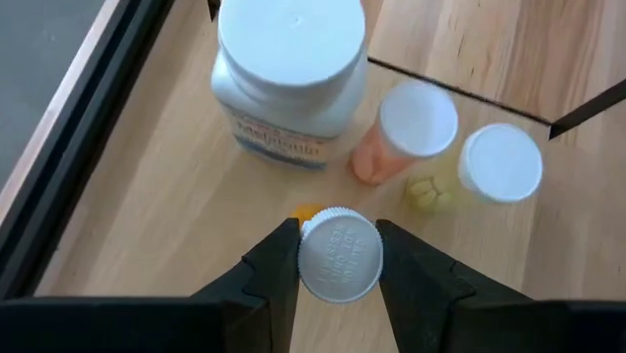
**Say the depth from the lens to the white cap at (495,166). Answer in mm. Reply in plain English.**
In this image, the depth of the white cap at (495,166) is roughly 107 millimetres.

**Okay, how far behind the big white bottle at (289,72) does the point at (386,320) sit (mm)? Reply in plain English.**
How much farther the point at (386,320) is than the big white bottle at (289,72) from the camera: 65 millimetres.

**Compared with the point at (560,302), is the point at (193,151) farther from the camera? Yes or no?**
Yes.

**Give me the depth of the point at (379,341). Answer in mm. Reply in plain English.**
The distance from the camera to the point at (379,341) is 144 millimetres.

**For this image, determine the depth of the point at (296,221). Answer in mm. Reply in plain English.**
The distance from the camera to the point at (296,221) is 100 millimetres.

